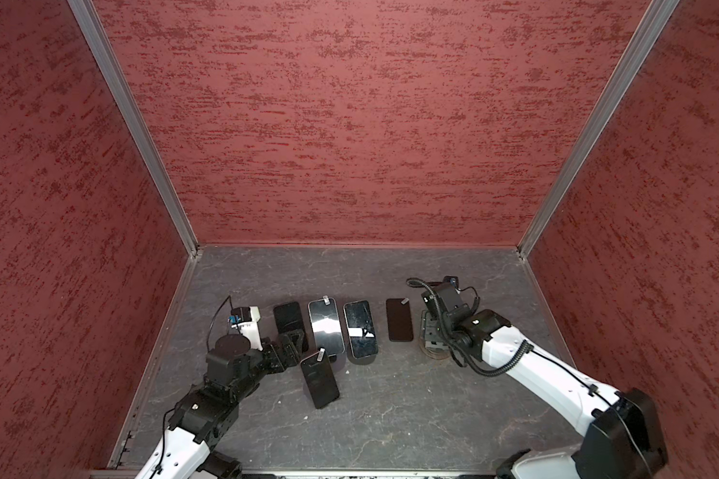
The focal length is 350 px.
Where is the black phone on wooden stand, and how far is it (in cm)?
(288, 319), 91.6 cm
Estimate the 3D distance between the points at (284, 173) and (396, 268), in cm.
47.3
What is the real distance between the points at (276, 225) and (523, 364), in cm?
89.7
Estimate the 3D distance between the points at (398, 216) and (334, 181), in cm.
25.0
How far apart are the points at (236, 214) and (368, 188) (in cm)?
44.7
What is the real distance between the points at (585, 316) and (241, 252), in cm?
108.3
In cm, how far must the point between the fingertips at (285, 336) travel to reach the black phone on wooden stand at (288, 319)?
14.3
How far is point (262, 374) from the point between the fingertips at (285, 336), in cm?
12.9
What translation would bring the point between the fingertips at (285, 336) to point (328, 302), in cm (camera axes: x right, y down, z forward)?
9.1, -6.8, 13.0
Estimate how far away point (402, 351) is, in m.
0.979
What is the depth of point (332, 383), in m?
0.852
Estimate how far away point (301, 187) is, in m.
1.069
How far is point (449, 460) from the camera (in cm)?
80.4
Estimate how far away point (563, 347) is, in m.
1.046
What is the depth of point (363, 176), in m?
1.039
